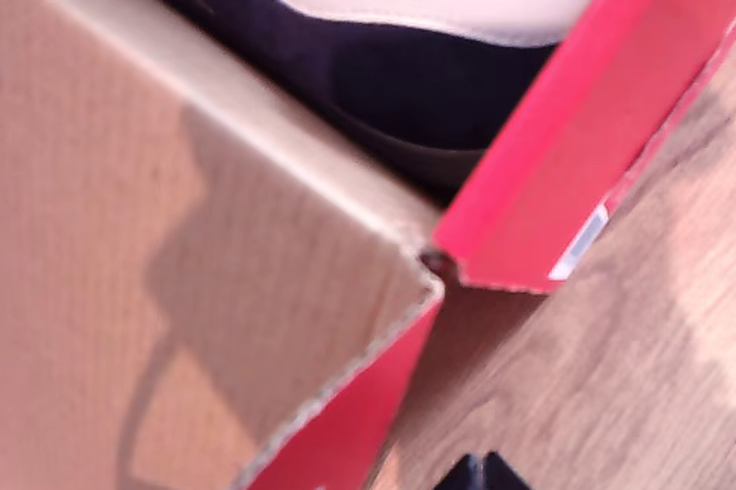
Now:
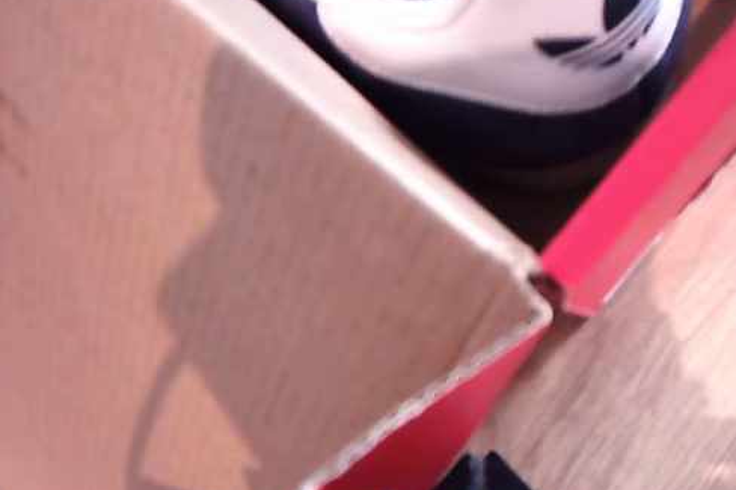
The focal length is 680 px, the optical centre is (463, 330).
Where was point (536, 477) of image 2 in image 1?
[551, 450]
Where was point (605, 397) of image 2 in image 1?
[623, 369]
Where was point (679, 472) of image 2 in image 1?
[697, 446]
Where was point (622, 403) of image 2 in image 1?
[640, 376]
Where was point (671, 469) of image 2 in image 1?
[690, 443]
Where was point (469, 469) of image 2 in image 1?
on the gripper
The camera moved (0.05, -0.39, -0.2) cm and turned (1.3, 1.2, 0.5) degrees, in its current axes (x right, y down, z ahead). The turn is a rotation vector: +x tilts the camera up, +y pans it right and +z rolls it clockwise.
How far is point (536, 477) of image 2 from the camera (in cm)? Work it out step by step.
In image 1: (551, 450)
Lens distortion: small
With the camera's turn undone = (551, 450) rotated by (-1.3, -1.2, -0.5) degrees = (538, 465)
Parallax in y = 465 − 477 = -12 px
Pixels from centre = 465 − 330 = 135 px
Depth = (focal length × move down − pixels from centre × move ahead) ÷ parallax = (680 × (-0.39) − 135 × (-0.2)) ÷ (-12) = (-265.2 − (-27)) ÷ (-12) = -238.2 ÷ (-12) = 19.8 cm
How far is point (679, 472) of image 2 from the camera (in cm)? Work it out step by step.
In image 1: (697, 446)
Lens distortion: small
With the camera's turn undone = (697, 446) rotated by (-1.3, -1.2, -0.5) degrees = (683, 459)
Parallax in y = 459 − 472 = -13 px
Pixels from centre = 459 − 330 = 129 px
Depth = (focal length × move down − pixels from centre × move ahead) ÷ parallax = (680 × (-0.39) − 129 × (-0.2)) ÷ (-13) = (-265.2 − (-25.8)) ÷ (-13) = -239.4 ÷ (-13) = 18.4 cm
